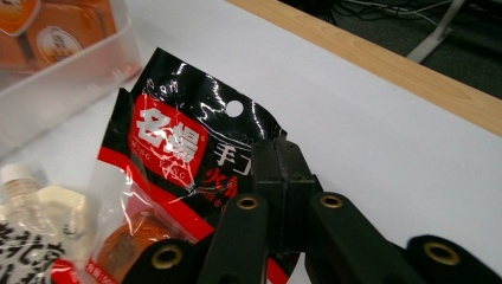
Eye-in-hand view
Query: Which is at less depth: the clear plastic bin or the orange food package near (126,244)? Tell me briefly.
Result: the orange food package
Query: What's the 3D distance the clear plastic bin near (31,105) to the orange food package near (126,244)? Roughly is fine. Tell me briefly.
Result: ~15 cm
